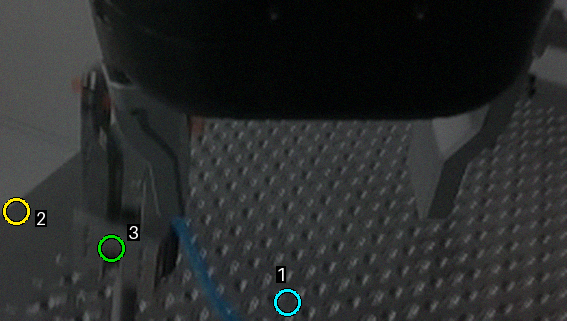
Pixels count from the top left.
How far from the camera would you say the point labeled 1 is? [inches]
About 14 inches

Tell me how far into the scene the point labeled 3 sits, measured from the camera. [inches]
About 8 inches

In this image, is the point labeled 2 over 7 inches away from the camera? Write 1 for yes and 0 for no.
1

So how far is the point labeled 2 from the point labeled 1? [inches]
About 6 inches

